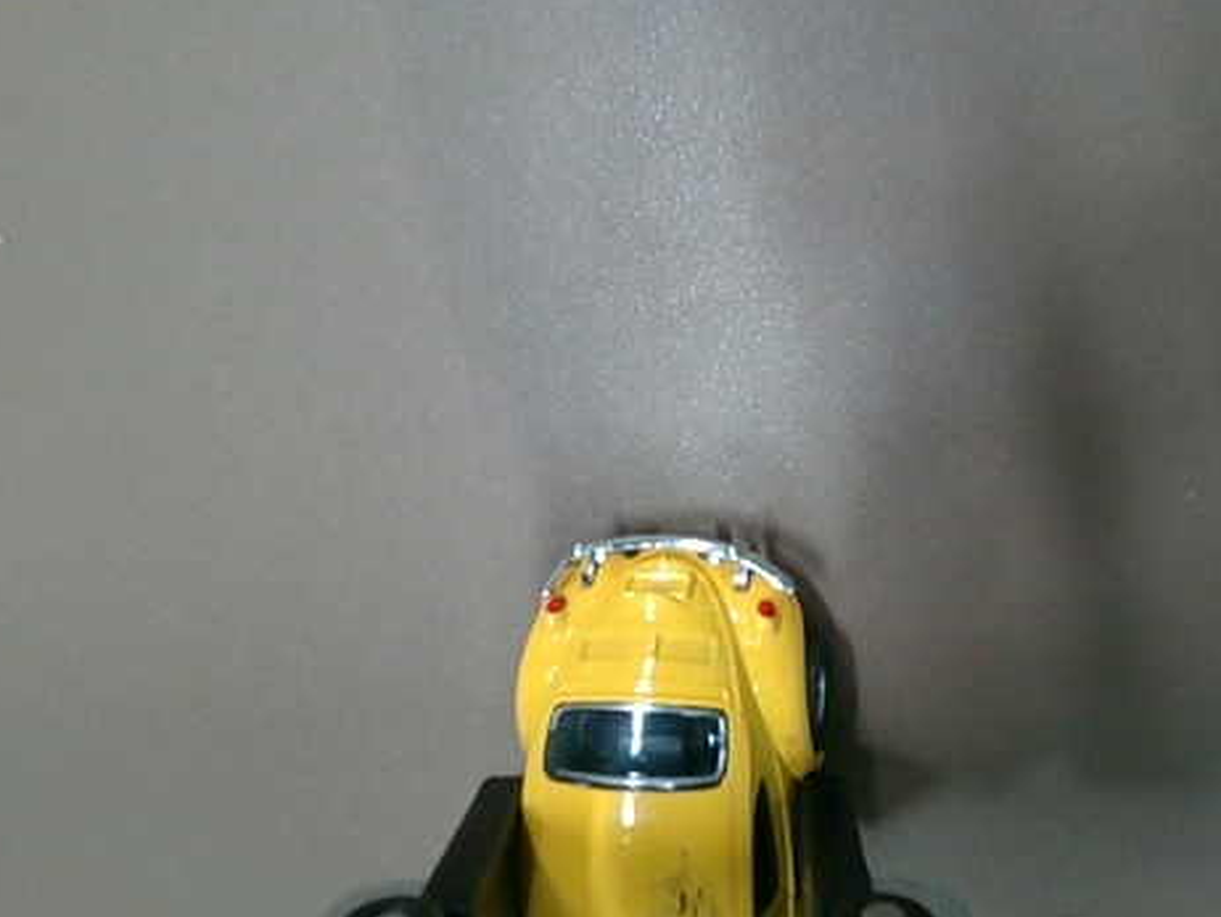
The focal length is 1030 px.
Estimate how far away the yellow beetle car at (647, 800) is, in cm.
14.3
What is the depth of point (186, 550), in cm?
17.2
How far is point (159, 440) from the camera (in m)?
0.169
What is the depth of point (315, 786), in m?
0.177
